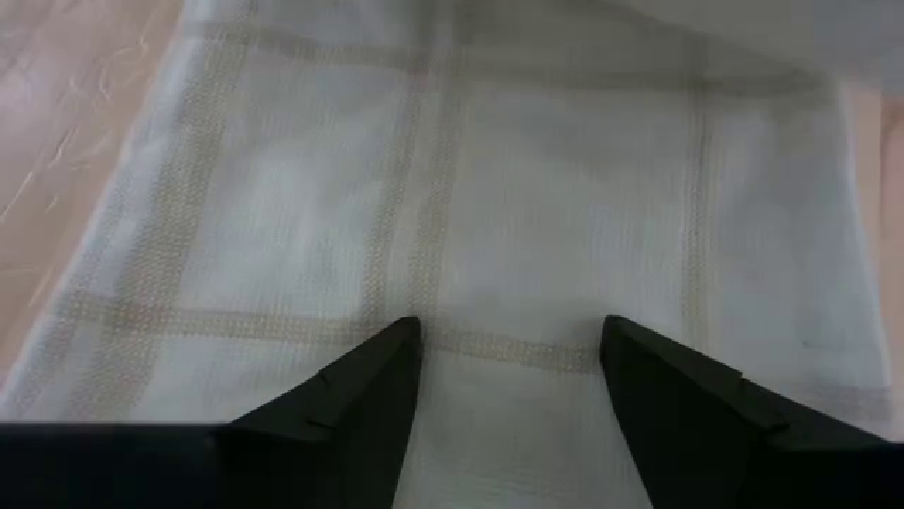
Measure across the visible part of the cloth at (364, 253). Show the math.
Actual size ~ 22.2 cm
Opposite edges: (81, 253), (865, 253)
Size in pixels = 865 - 81 = 784 px
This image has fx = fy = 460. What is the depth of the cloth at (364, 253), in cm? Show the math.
Distance = focal length * actual size / size in pixels = 460 * 22.2 / 784 = 13.0 cm
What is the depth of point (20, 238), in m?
0.134
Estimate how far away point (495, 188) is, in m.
0.130
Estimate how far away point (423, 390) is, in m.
0.113
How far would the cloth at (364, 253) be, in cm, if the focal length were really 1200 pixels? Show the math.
Distance = focal length * actual size / size in pixels = 1200 * 22.2 / 784 = 34.0 cm
